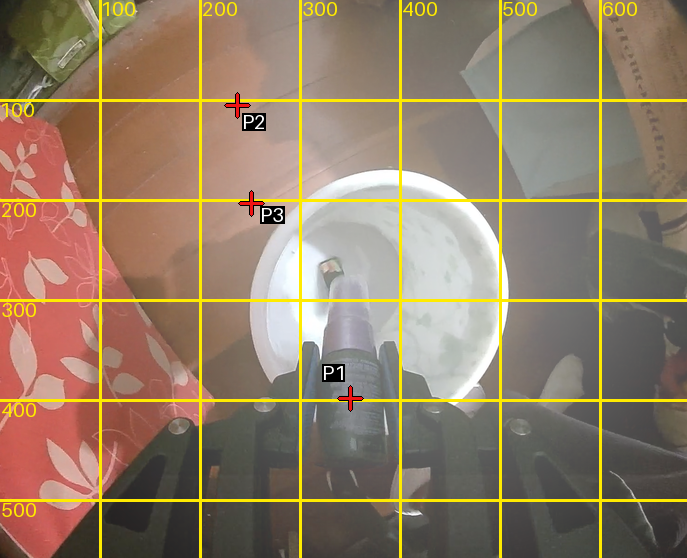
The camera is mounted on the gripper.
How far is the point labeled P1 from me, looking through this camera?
Close to 9.3 cm.
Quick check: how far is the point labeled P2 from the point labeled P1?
They're about 37.0 cm apart.
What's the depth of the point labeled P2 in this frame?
It's 30.6 cm away.
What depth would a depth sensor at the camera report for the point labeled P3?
It's roughly 32.7 cm from the lens.
